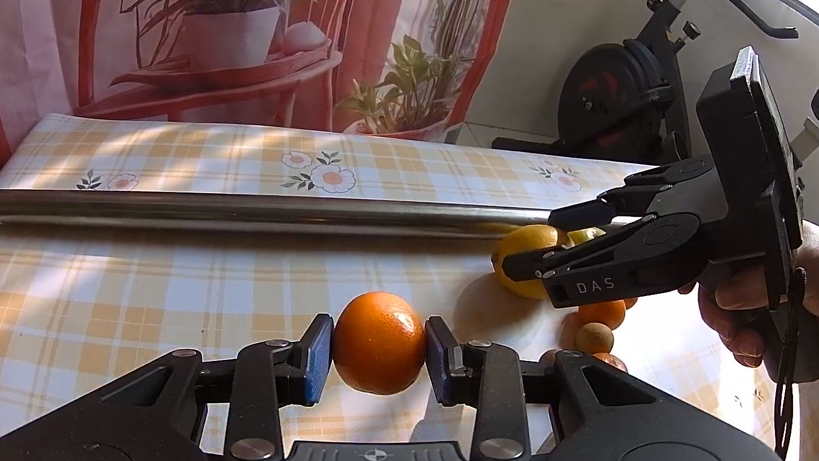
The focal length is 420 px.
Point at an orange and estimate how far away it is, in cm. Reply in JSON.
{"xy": [379, 335], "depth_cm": 13.6}
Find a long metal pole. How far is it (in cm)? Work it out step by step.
Location: (163, 211)
Edges: (240, 231), (241, 194)
Size in the image = √((241 − 240)² + (231 − 194)²) = 37 px
Real size ≈ 2.5 cm
Distance = focal length × real size / size in the image = 420 × 2.5 / 37 = 28.4 cm
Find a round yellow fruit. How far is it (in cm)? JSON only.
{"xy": [526, 238], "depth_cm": 28.0}
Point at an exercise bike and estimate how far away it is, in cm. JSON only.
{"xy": [621, 93], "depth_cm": 110.3}
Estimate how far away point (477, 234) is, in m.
0.323
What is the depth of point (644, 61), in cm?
100.4
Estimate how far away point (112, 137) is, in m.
0.348
